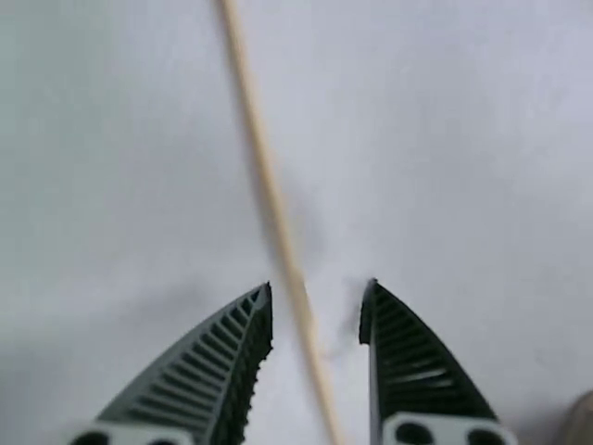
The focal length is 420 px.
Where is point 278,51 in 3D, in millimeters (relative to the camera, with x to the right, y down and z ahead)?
(-7, -64, 158)

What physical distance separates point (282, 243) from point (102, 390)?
8.3cm

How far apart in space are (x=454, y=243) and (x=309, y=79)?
8.5 cm

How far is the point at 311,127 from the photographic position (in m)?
0.158

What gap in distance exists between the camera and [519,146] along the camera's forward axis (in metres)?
0.169

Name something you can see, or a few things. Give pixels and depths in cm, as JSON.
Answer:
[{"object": "single wooden chopstick", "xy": [264, 177], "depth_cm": 15.9}]

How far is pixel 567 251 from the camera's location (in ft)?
0.554

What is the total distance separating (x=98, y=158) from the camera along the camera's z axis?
151mm

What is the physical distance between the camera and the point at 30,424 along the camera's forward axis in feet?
0.482

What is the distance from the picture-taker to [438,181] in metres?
0.165

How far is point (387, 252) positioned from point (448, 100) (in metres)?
0.065

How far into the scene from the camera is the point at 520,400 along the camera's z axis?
0.160 m

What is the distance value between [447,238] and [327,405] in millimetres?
79

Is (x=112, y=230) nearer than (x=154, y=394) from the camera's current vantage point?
No

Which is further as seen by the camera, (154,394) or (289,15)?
(289,15)

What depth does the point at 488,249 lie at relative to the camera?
163 millimetres

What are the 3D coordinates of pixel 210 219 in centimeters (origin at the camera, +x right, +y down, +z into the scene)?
(-3.2, -0.1, 15.5)
